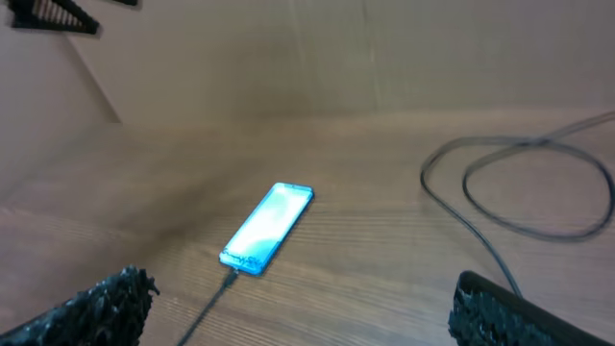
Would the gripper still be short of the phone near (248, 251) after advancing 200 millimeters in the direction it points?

yes

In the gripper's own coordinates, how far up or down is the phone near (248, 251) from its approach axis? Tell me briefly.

Shift 0.201 meters down.

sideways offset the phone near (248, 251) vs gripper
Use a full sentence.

Seen from the wrist camera, the phone near (248, 251) is offset from the fingertips by 0.078 meters left.

